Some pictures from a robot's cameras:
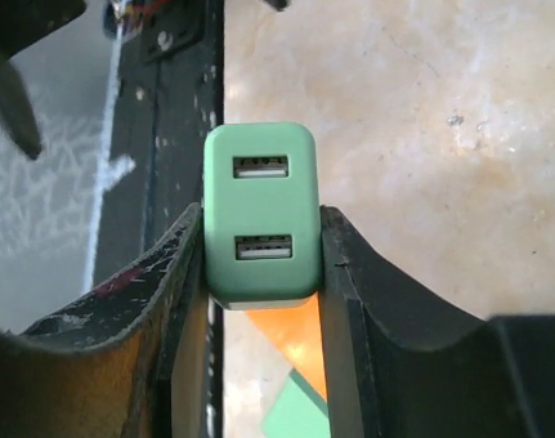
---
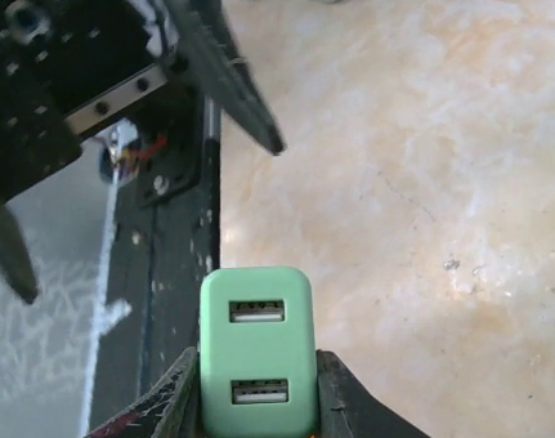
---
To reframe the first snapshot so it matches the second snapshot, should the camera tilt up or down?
up

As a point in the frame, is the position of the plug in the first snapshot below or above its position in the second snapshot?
above

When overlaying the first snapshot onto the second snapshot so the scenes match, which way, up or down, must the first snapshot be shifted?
down

